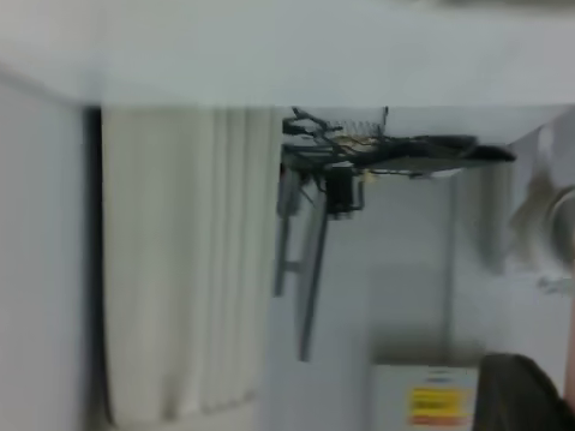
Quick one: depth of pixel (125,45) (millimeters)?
475 millimeters
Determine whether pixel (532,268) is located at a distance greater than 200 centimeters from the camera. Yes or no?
yes
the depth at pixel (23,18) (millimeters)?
420 millimeters
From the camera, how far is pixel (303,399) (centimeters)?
270.9 centimeters
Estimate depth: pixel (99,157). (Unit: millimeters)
741 millimeters
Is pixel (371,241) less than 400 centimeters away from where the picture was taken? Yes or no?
yes
